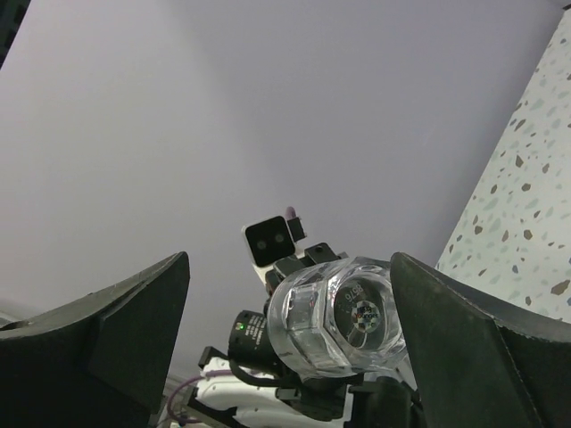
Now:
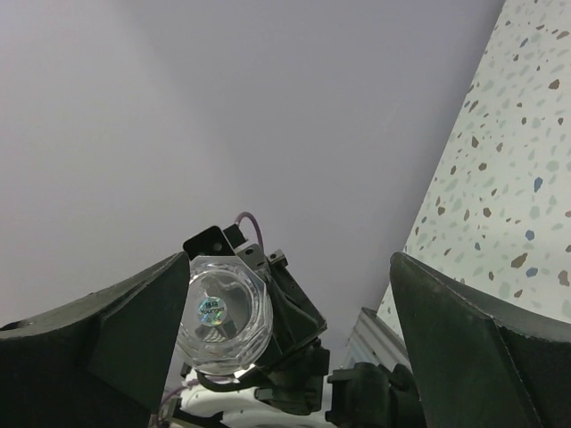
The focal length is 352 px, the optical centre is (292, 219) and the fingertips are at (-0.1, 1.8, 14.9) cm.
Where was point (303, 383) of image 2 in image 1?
[334, 390]
